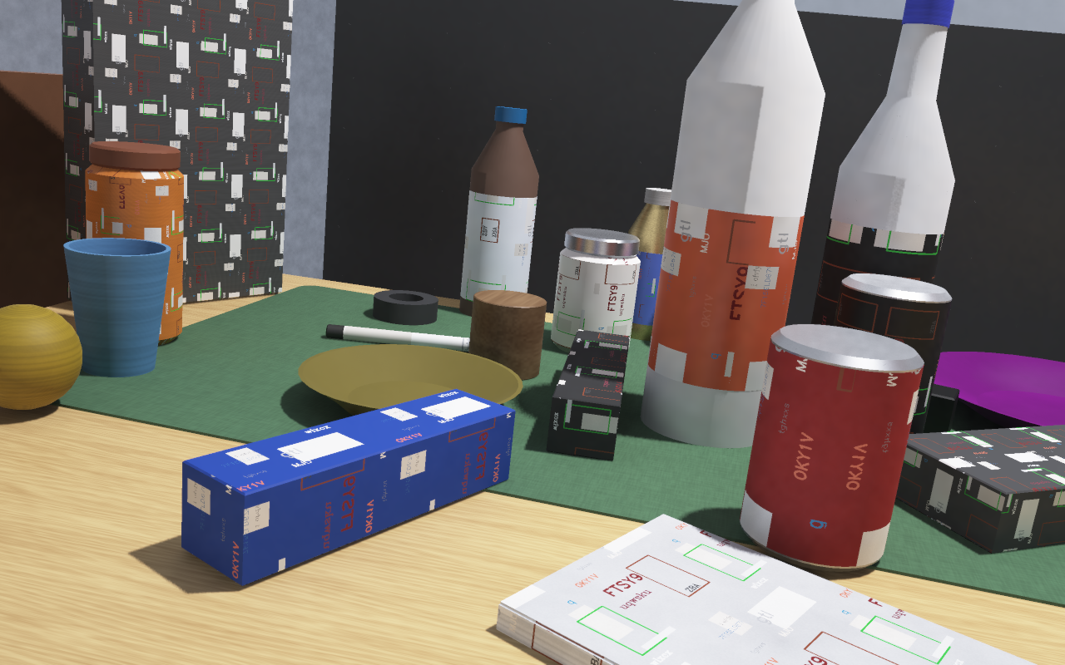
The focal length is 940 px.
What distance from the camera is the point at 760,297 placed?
598 mm

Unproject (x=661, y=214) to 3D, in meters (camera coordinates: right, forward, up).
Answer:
(0.119, 0.866, 0.109)

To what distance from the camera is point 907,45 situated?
24.51 inches

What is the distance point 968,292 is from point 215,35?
93.8 cm

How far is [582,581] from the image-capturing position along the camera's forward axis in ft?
1.34

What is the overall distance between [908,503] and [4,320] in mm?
536

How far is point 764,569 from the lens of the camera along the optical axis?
436 mm

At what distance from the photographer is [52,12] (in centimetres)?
380.7

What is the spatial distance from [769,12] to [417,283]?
0.84 m

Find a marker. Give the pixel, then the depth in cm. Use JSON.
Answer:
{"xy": [397, 337], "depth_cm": 77.7}

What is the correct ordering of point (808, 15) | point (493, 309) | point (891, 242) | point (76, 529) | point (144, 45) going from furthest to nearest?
point (808, 15) → point (144, 45) → point (493, 309) → point (891, 242) → point (76, 529)

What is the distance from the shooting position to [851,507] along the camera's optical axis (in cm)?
45.2

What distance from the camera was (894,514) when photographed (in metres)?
0.54

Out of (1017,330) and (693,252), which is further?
(1017,330)

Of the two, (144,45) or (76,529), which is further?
(144,45)

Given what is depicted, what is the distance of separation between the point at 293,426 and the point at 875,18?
3.009 feet

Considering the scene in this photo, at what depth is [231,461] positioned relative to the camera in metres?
0.41

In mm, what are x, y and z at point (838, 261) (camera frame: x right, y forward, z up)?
(212, 650, 49)
